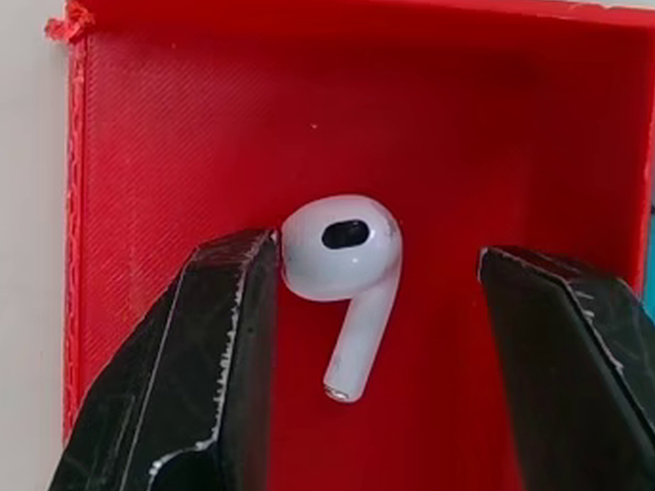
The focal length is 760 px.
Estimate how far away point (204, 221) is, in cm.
11.2
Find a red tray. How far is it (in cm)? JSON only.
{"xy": [185, 82], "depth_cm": 11.0}
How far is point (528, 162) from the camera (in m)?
0.12
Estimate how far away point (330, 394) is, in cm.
11.2
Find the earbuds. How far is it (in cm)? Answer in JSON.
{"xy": [347, 255], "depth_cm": 10.4}
